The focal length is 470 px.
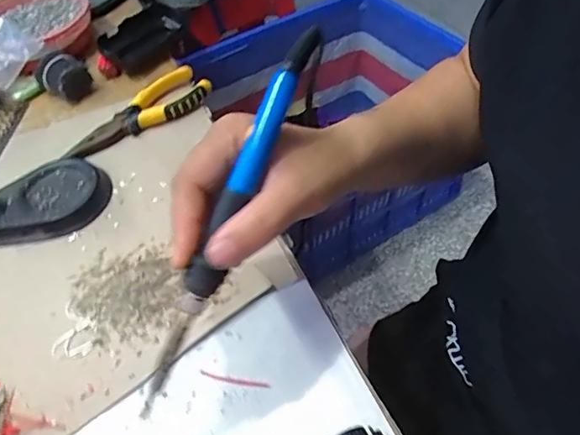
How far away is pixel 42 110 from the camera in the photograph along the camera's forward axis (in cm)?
50.0

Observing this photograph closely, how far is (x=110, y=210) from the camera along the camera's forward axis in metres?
0.399

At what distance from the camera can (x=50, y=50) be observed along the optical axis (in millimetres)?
500

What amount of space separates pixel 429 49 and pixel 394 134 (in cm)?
112.2

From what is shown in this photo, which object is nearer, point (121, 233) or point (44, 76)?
point (121, 233)

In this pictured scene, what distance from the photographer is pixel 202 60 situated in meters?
1.066

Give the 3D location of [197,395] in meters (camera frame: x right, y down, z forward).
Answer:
(-0.058, 0.113, 0.299)

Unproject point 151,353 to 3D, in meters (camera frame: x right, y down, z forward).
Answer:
(-0.093, 0.091, 0.316)

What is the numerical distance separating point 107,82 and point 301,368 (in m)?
0.384

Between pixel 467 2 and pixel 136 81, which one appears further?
pixel 467 2

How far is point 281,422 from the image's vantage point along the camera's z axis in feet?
0.927

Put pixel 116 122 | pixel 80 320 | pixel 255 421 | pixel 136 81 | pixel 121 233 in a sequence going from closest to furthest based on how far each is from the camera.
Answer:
pixel 255 421
pixel 80 320
pixel 121 233
pixel 116 122
pixel 136 81

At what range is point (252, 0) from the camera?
1195 millimetres

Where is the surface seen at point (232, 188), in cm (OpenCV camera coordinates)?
(-2.8, -1.4, 23.3)

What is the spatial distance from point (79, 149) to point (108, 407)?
24.4 cm

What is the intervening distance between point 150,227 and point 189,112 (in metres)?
0.143

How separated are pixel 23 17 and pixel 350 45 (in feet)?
3.049

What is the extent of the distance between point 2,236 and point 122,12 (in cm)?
39.2

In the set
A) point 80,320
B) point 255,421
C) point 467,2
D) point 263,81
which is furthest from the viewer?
point 467,2

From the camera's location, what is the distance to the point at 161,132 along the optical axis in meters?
0.465

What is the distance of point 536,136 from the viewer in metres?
0.315

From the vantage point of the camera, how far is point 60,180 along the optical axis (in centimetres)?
41.0

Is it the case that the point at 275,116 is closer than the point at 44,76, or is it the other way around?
the point at 275,116
